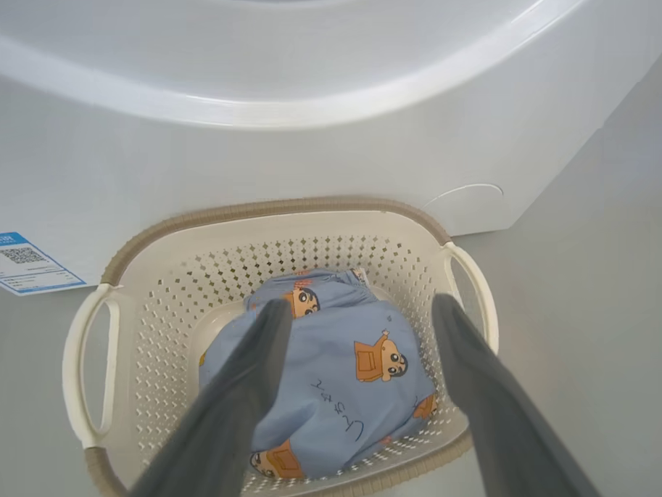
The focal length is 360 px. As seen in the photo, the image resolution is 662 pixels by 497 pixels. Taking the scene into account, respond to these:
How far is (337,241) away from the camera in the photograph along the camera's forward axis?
0.36m

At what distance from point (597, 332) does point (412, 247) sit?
284 mm

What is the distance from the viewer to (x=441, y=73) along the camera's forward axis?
24.3 centimetres

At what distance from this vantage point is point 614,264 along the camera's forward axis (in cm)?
46.8

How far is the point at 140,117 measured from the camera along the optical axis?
22.8 centimetres

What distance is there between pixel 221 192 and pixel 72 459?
10.68 inches

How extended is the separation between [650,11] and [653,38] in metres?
0.03

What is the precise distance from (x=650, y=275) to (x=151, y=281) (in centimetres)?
61.9

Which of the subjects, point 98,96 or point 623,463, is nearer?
point 98,96

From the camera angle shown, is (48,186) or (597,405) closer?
(48,186)

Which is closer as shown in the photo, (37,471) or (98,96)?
(98,96)

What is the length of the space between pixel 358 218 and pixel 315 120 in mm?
109

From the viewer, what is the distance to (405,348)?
32.2 centimetres

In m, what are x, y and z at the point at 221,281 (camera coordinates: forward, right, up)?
(0.376, -0.108, -0.034)

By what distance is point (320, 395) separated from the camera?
0.28 m

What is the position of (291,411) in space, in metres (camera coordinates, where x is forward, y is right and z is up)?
(0.269, -0.027, -0.119)

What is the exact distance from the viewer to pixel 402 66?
0.24m

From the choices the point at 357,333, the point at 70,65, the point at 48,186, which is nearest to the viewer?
the point at 70,65

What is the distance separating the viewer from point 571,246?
0.48m

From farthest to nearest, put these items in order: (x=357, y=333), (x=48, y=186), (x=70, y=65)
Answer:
1. (x=357, y=333)
2. (x=48, y=186)
3. (x=70, y=65)

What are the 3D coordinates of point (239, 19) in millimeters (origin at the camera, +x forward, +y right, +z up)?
(202, -50, 127)

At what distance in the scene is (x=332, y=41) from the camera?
221 mm

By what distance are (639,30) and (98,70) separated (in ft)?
1.13
